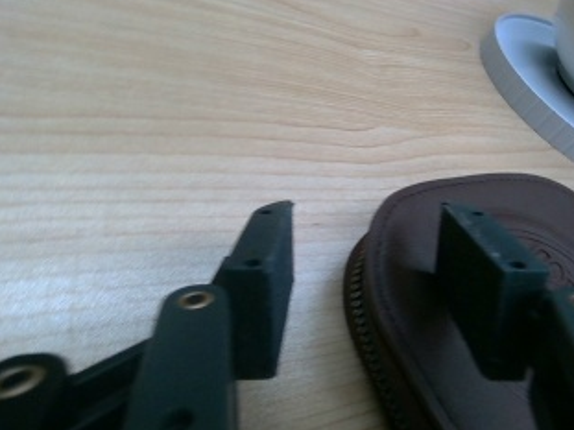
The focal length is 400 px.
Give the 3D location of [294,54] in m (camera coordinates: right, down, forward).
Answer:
(0.004, -0.077, 0.191)

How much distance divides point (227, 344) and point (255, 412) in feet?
0.165

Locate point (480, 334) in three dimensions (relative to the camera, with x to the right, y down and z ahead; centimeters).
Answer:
(3.7, 2.3, 7.3)

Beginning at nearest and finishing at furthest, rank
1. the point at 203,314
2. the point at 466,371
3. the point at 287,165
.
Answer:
the point at 203,314 → the point at 466,371 → the point at 287,165

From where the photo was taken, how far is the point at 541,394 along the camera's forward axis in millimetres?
63

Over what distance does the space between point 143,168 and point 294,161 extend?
5.2 centimetres

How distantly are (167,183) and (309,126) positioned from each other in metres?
0.064

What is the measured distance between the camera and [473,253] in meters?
0.075

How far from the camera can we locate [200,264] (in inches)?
4.61

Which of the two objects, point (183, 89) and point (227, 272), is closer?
point (227, 272)

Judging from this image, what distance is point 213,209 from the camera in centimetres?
12.9

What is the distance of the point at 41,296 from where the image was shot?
0.102 meters

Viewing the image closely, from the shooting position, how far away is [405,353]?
0.300ft

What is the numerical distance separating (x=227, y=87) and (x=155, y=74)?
0.027 meters

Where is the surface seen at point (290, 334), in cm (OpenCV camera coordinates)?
(0.1, 3.3, 11.2)

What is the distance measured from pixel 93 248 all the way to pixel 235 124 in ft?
0.221

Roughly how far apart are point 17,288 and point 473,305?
10.3cm

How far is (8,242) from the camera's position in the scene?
0.107 meters

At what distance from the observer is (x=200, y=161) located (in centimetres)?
13.8

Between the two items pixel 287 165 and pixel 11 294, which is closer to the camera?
pixel 11 294

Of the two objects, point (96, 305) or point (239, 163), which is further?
point (239, 163)

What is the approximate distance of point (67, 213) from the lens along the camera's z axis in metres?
0.116

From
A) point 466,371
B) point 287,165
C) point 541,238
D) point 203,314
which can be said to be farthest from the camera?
point 287,165
